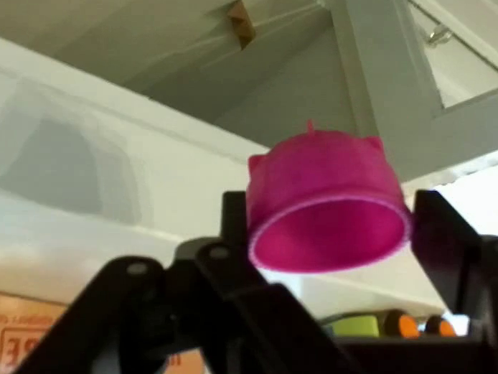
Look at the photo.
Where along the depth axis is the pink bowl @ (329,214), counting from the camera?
That's 19.4 cm.

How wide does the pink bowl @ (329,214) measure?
Looks like 4.7 cm.

